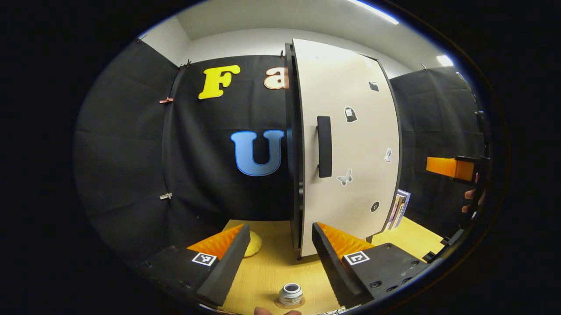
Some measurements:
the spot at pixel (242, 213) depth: 85 cm
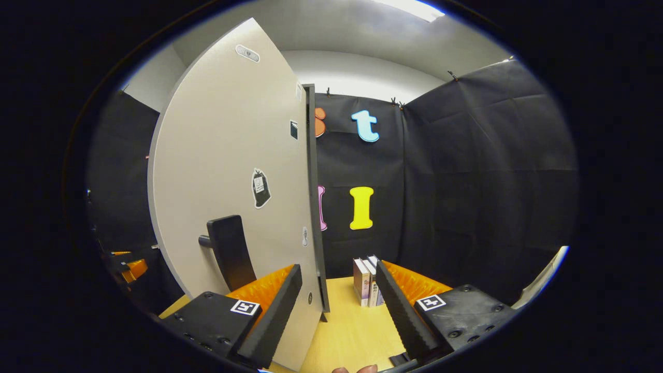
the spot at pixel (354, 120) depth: 98 cm
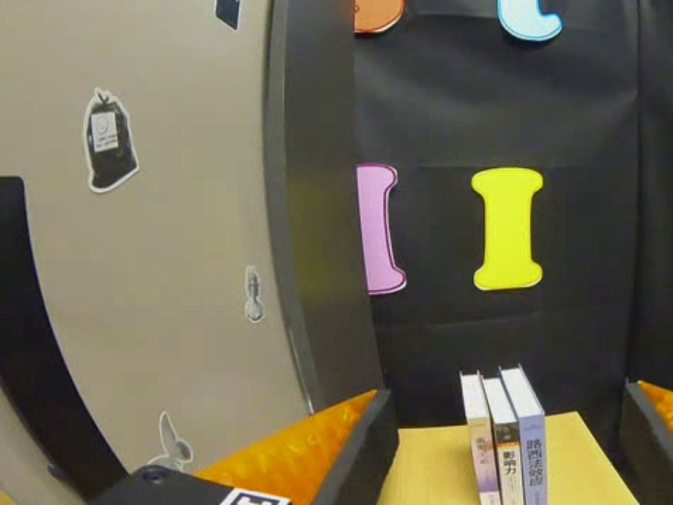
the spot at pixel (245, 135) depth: 36 cm
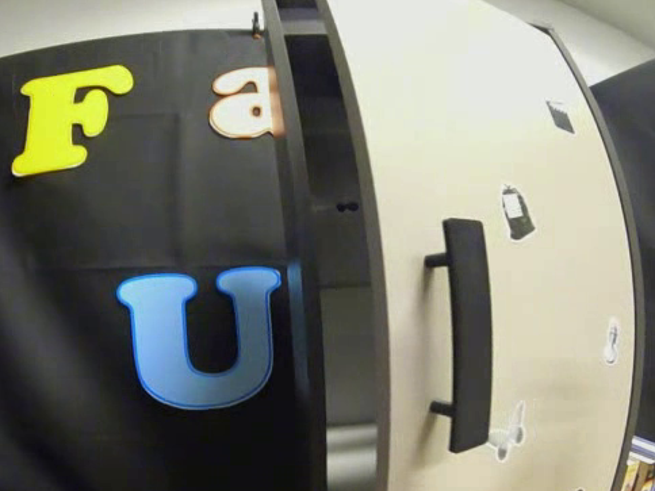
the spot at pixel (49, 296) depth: 73 cm
